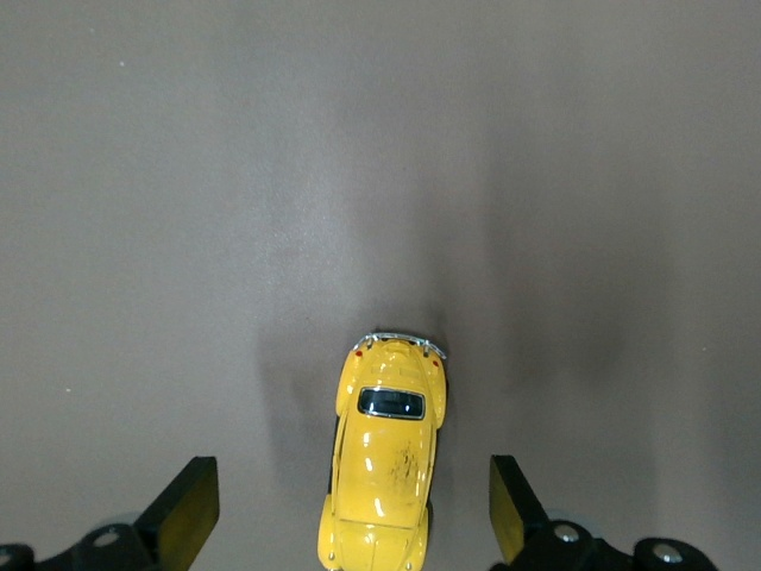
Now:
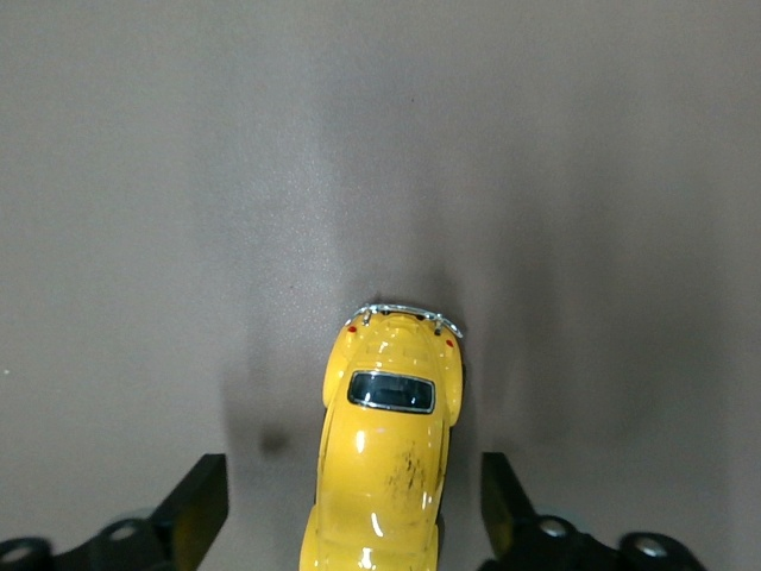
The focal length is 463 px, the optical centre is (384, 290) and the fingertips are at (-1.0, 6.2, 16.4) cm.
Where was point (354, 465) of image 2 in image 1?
[362, 460]
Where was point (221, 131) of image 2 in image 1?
[248, 192]
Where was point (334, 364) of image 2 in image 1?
[345, 382]
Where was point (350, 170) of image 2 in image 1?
[354, 224]
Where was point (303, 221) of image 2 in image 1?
[317, 265]
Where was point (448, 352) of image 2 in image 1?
[435, 370]
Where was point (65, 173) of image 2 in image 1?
[118, 225]
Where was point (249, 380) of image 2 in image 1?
[273, 393]
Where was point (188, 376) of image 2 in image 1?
[222, 391]
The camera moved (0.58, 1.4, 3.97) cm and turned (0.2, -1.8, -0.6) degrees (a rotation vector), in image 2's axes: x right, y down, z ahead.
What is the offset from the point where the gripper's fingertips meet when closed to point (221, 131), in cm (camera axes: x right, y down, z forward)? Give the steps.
In image 1: (248, 192)
Lens distortion: small
With the camera's turn undone = (248, 192) rotated by (-0.2, 1.8, 0.6) degrees = (265, 193)
Disparity in y = 193 − 131 = 62 px
Pixels from centre = 193 − 290 = -97 px
Depth = (focal length × move down − pixels from centre × move ahead) / disparity = (463 × 1.4 − (-97) × 3.97) / 62 = (648.2 − (-385.09)) / 62 = 1033.29 / 62 = 16.7 cm
Right of the camera = (x − centre x) × depth / focal length = (221 − 384) × 16.7 / 463 = -5.9 cm
Down from the camera = (y − centre y) × depth / focal length = (131 − 290) × 16.7 / 463 = -5.7 cm
From the fingertips = (right, down, depth) − fingertips = (-5.9, -5.7, 16.7) − (-1.0, 6.2, 16.4) = (-4.9, -11.9, 0.3) cm
Would the fingertips close on that exact spot? no
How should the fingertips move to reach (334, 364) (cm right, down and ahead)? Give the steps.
In image 1: (345, 382)
Lens distortion: small
With the camera's turn undone = (345, 382) rotated by (-0.2, 1.8, 0.6) degrees = (359, 383)
Disparity in x = 359 − 334 = 25 px
Pixels from centre = 359 − 384 = -25 px
Depth = (focal length × move right − pixels from centre × move ahead) / disparity = (463 × 0.58 − (-25) × 3.97) / 25 = (268.54 − (-99.25)) / 25 = 367.79 / 25 = 14.7 cm
Right of the camera = (x − centre x) × depth / focal length = (334 − 384) × 14.7 / 463 = -1.6 cm
Down from the camera = (y − centre y) × depth / focal length = (364 − 290) × 14.7 / 463 = 2.3 cm
From the fingertips = (right, down, depth) − fingertips = (-1.6, 2.3, 14.7) − (-1.0, 6.2, 16.4) = (-0.6, -3.9, -1.7) cm
Would the fingertips close on that exact spot? no
